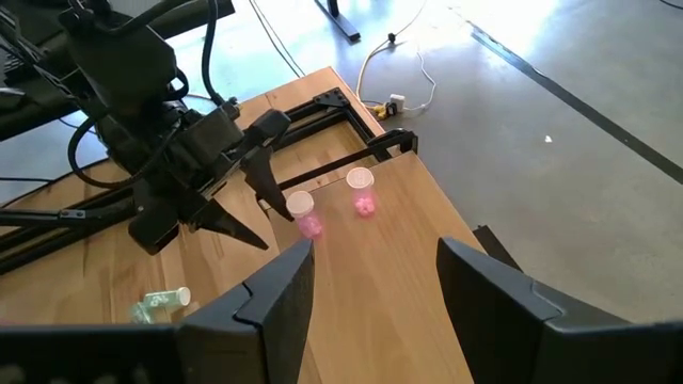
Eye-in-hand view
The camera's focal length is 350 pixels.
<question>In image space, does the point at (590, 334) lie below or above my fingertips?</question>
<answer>Below</answer>
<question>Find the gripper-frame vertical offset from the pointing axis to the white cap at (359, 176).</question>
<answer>52 millimeters down</answer>
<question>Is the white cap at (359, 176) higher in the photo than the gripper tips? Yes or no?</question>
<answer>Yes</answer>
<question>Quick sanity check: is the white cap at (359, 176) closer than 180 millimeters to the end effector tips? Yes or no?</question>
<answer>No</answer>
